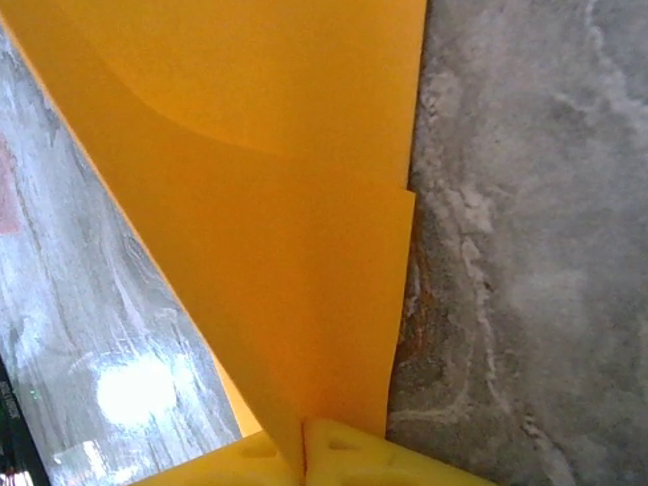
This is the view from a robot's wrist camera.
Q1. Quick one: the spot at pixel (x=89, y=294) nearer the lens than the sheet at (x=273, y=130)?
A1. nope

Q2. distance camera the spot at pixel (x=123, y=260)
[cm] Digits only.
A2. 16.3

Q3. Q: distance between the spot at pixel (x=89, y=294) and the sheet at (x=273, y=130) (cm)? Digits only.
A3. 15.0

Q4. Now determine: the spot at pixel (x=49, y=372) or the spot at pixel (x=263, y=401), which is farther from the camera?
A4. spot at pixel (x=49, y=372)

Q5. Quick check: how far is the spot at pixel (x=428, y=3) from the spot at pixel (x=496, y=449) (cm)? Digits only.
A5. 5.9

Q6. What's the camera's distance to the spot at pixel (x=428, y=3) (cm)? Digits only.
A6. 6.6

